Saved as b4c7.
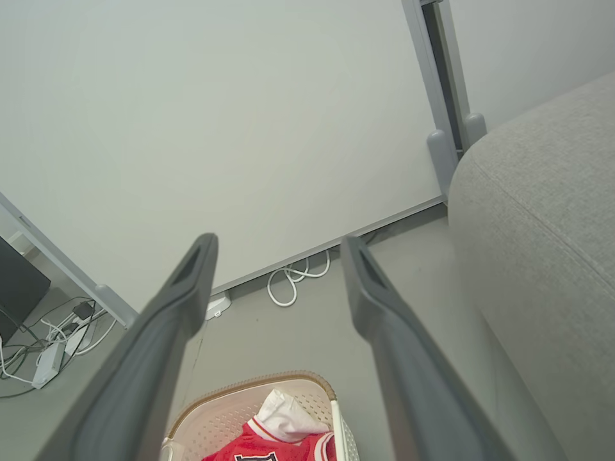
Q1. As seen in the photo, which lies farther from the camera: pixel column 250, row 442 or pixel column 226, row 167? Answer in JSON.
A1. {"answer": "pixel column 226, row 167"}

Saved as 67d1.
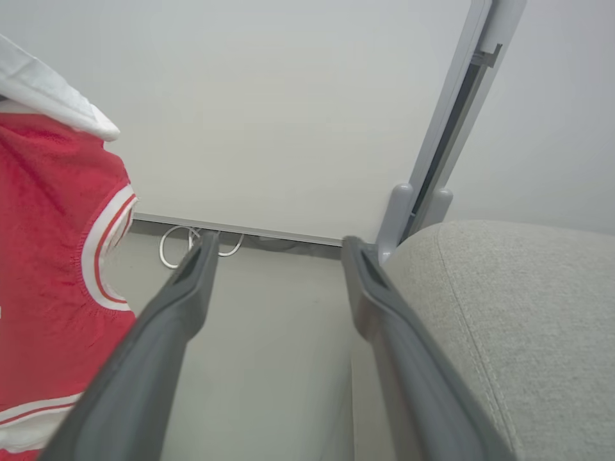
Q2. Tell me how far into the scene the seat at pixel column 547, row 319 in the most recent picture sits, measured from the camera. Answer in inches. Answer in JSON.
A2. {"answer_in": 9.4}

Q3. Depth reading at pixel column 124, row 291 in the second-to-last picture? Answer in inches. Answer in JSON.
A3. {"answer_in": 34.8}

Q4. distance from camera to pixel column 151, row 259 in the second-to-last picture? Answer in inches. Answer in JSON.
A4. {"answer_in": 32.5}

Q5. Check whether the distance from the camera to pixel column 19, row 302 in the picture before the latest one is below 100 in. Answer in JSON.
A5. {"answer": true}

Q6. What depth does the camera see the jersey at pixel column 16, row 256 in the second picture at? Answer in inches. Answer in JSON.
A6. {"answer_in": 7.5}

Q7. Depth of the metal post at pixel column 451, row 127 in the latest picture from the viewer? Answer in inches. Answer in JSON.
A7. {"answer_in": 23.0}

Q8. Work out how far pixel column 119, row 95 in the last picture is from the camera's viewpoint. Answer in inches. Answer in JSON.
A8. {"answer_in": 22.1}

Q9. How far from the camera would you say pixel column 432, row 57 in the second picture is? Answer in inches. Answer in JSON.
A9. {"answer_in": 20.2}

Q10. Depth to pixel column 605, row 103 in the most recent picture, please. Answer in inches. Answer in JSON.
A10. {"answer_in": 21.1}

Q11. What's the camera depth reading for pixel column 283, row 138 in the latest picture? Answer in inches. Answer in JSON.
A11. {"answer_in": 23.7}

